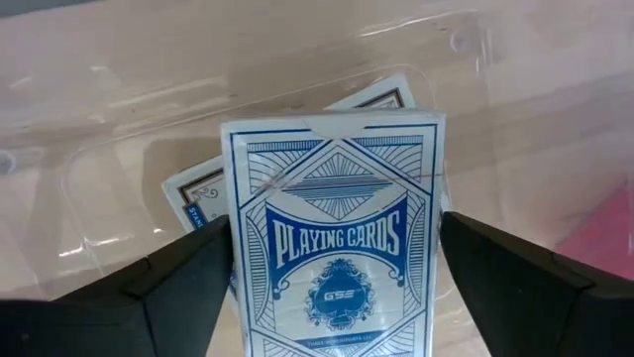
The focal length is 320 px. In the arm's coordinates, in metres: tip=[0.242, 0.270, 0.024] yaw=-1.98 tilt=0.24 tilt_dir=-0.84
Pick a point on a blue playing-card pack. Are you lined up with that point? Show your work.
Blue playing-card pack: at (333, 175)
Spot straight below the gripper: (346, 230)
Offset right in the picture ≈ -0.007 m
Offset up in the picture ≈ 0.021 m
Picture right, in the arm's axes = (cos(yaw), sin(yaw)) = (cos(-1.98), sin(-1.98)) = (-0.398, -0.917)
Picture up, in the arm's axes = (-sin(yaw), cos(yaw)) = (0.917, -0.398)
Move = offset right × picture right + offset up × picture up = -0.007 × (-0.398, -0.917) + 0.021 × (0.917, -0.398) = (0.022, -0.002) m
New position = tip + move = (0.242, 0.270) + (0.022, -0.002) = (0.264, 0.268) m
Distance to move = √(0.022² + (-0.002)²) = 0.022 m
Lined up (within 0.02 m)? 0.022 ≥ 0.02, so no
